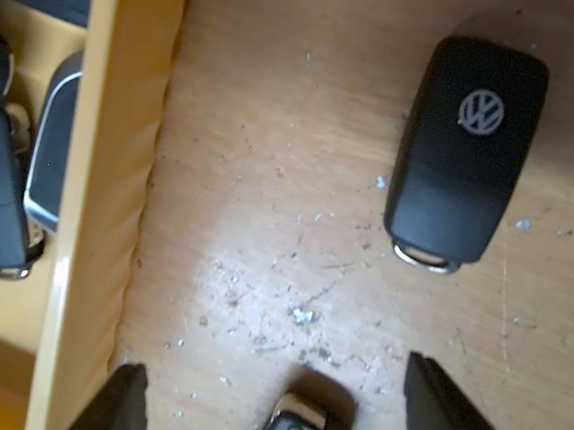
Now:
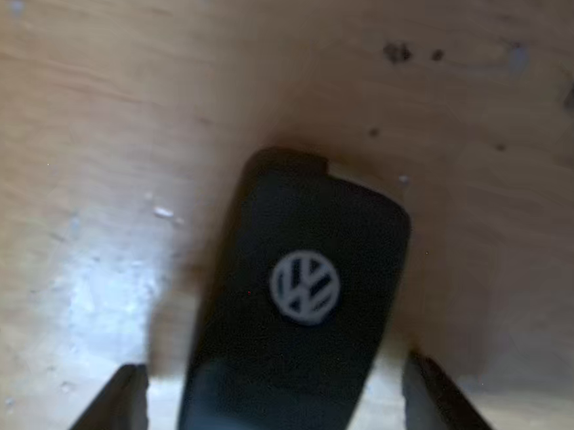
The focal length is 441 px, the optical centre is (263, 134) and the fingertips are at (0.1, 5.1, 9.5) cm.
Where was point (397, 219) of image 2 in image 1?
[541, 74]
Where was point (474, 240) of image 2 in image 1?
out of view
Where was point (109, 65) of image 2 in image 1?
out of view
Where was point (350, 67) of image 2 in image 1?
out of view
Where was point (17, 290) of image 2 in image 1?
[260, 100]
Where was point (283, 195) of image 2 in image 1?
[468, 52]
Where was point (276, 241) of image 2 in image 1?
[463, 83]
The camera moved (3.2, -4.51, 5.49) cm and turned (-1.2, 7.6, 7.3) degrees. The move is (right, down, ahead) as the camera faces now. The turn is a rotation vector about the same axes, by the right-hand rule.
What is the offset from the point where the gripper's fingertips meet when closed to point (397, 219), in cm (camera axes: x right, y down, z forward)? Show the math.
Match in image 1: (541, 74)
Lens distortion: small
Without the rotation = (541, 74) rotated by (1.2, -7.6, -7.3) degrees = (457, 40)
Shift in y = 40 − 219 = -179 px
Pixels from centre = 40 − 134 = -94 px
Depth = (focal length × move down − pixels from centre × move ahead) / shift = (441 × (-4.51) − (-94) × 5.49) / (-179) = (-1988.91 − (-516.06)) / (-179) = -1472.85 / (-179) = 8.2 cm
Right of the camera = (x − centre x) × depth / focal length = (397 − 263) × 8.2 / 441 = 2.5 cm
Down from the camera = (y − centre y) × depth / focal length = (219 − 134) × 8.2 / 441 = 1.6 cm
Offset = (right, down, depth) − fingertips = (2.5, 1.6, 8.2) − (0.1, 5.1, 9.5) = (2.4, -3.5, -1.3) cm
Between the fingers? no
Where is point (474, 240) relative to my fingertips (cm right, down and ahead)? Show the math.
Match in image 1: out of view, so can't triangulate
Depth ≈ 8.9 cm
Right of the camera = (x − centre x) × depth / focal length = (474 − 263) × 8.9 / 441 = 4.3 cm
Down from the camera = (y − centre y) × depth / focal length = (240 − 134) × 8.9 / 441 = 2.1 cm
Offset = (right, down, depth) − fingertips = (4.3, 2.1, 8.9) − (0.1, 5.1, 9.5) = (4.2, -3.0, -0.6) cm
Between the fingers? no
